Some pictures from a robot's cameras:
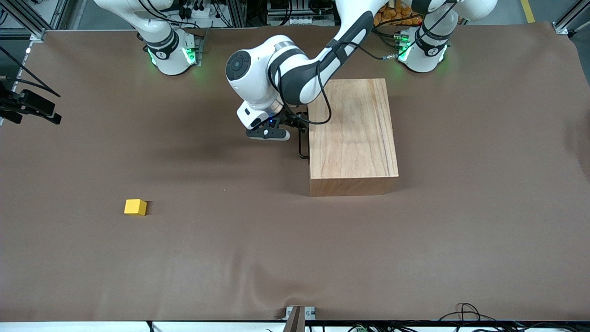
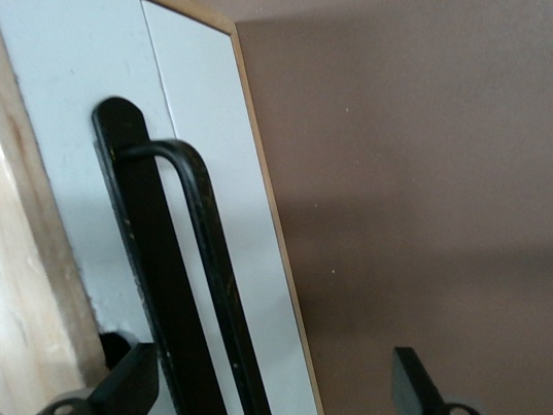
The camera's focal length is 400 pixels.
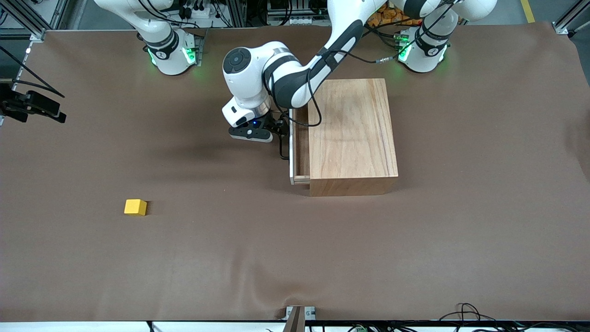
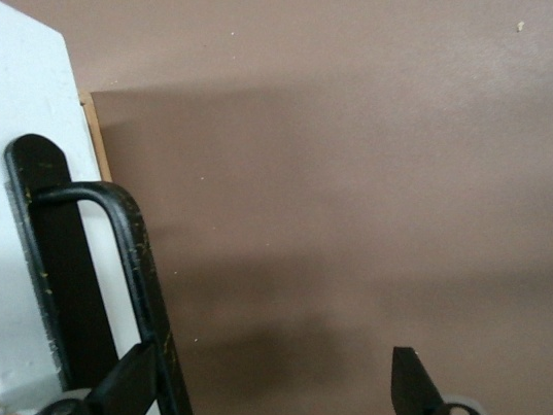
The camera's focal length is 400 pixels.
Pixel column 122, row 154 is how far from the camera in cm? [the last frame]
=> 31.5 cm.
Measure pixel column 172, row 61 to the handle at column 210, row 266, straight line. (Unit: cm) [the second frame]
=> 12.3 cm.
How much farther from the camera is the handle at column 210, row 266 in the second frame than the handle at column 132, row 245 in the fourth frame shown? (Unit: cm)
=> 2.3 cm.
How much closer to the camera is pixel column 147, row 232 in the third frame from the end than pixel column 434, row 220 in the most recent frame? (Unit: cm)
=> 10.8 cm.
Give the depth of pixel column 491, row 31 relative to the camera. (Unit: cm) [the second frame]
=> 24.9 cm.
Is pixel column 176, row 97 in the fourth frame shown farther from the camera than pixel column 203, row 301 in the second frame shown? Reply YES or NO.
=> YES.
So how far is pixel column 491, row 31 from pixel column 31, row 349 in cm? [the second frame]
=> 29.5 cm.
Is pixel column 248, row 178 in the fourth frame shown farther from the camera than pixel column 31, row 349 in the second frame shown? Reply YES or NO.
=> YES.
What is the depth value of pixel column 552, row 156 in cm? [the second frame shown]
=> 25.0 cm.
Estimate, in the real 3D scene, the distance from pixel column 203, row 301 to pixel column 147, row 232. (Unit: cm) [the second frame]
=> 4.8 cm.
